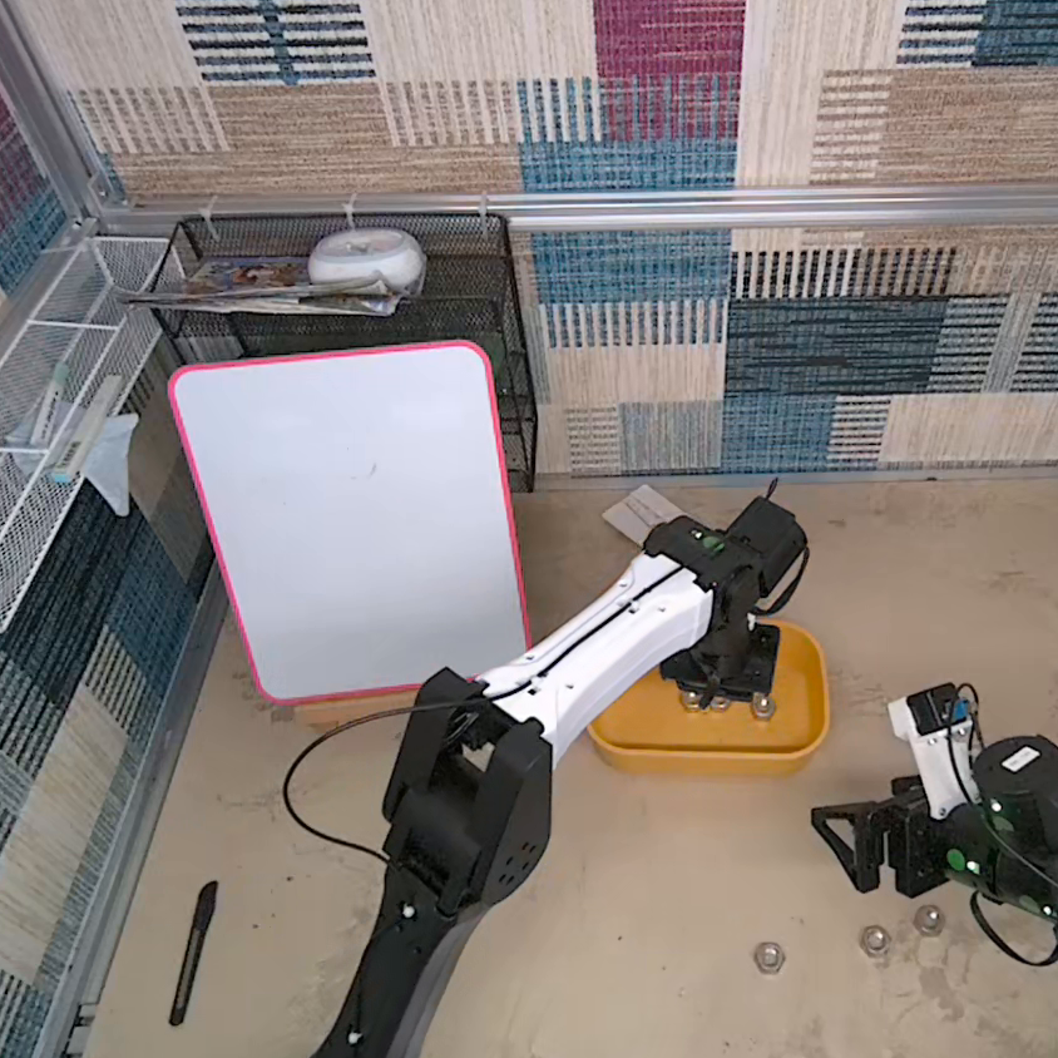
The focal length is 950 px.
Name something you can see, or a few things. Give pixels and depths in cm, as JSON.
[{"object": "black wire shelf rack", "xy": [471, 257], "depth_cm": 97.1}, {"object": "magazine on shelf", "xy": [251, 282], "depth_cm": 93.4}, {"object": "clear packet with card", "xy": [636, 517], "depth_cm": 118.0}]
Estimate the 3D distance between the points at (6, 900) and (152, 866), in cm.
12.3
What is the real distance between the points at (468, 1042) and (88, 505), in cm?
53.9
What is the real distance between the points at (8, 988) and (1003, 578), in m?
1.08
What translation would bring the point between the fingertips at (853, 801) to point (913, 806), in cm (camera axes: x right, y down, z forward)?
2.3, -2.1, -10.1
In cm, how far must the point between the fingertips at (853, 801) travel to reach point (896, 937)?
17.0
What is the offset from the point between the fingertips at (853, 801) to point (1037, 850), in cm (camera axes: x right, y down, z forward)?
7.8, -1.5, -19.0
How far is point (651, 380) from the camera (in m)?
1.15
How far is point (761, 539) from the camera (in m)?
0.77
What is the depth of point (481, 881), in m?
0.57
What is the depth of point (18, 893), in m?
0.84
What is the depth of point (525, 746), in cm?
55.0
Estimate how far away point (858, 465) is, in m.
1.27
